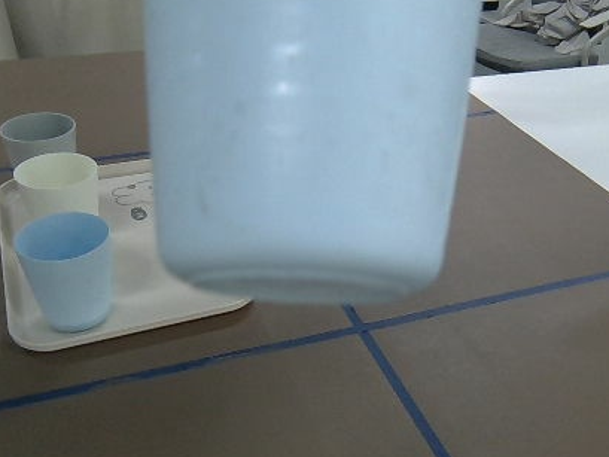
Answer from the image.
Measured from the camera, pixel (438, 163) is 0.177 metres away.
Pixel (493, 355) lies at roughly 0.595 metres from the camera.
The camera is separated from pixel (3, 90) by 1.058 metres.
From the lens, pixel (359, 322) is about 0.627 metres away.
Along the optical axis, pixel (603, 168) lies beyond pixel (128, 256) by 0.431 metres.
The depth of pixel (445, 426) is 0.523 metres.
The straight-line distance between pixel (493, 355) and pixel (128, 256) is 0.368 metres.
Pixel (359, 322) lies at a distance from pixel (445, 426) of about 0.137 metres.
